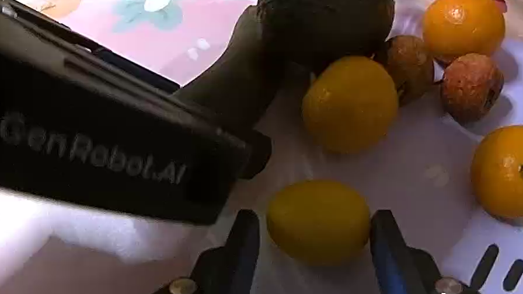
How far should the jaws open to grab the kumquat at <318, 221> in cm? -> 3.4 cm
Depth reading at the kumquat at <318, 221> in cm? -> 11.0 cm
